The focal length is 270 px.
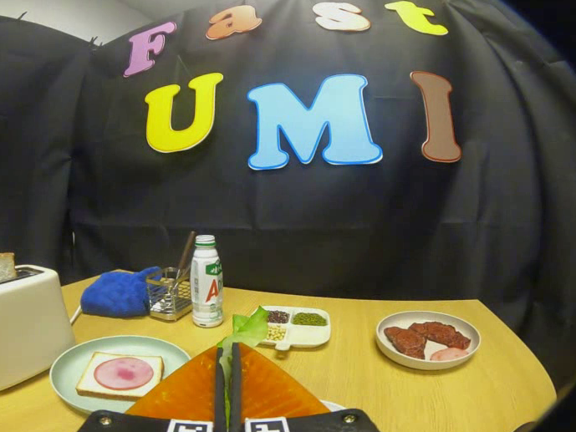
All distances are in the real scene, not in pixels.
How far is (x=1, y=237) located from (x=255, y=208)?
1009mm

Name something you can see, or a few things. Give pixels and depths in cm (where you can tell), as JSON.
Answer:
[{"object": "bread slice", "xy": [119, 374], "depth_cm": 25.1}, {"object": "bottle", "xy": [206, 280], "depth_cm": 47.9}, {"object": "white divided dish", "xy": [304, 328], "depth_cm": 47.2}, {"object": "leafy greens", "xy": [247, 328]}, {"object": "blue cloth", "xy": [119, 292], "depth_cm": 48.9}, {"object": "pale green plate", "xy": [73, 358], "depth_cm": 24.9}]

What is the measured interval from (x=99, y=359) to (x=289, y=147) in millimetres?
691

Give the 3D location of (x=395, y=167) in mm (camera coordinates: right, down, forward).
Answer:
(279, -144, 659)

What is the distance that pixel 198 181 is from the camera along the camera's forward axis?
2.598ft

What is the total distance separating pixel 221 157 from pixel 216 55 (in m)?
0.459

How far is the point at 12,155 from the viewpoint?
0.647 m

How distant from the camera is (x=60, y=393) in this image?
0.536 feet

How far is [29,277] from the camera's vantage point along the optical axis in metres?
0.234

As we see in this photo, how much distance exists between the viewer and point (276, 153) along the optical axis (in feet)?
2.395

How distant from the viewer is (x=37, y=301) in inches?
9.01

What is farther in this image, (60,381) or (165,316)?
(165,316)

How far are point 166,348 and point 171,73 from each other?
102.0 cm

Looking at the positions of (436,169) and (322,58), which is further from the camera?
(322,58)

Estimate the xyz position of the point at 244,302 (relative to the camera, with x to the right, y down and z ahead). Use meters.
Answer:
(-0.101, 0.244, 0.634)

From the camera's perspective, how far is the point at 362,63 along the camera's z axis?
0.667 m

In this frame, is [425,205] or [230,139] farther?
[230,139]

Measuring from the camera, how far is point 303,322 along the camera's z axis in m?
0.502
